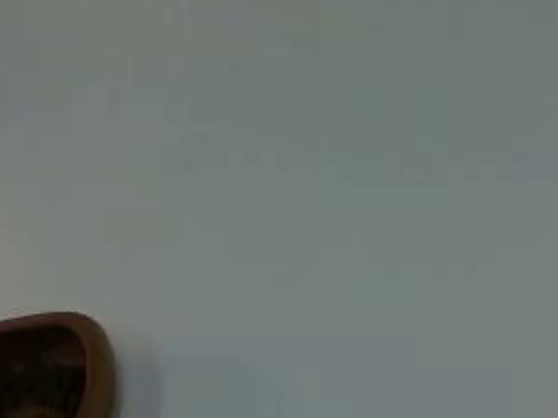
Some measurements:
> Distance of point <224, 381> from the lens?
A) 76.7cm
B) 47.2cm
B)
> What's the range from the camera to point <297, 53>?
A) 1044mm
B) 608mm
B)
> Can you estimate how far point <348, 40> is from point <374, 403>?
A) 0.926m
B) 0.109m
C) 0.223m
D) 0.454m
C)
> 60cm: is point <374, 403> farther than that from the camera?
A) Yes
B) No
B)
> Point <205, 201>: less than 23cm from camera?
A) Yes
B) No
B)
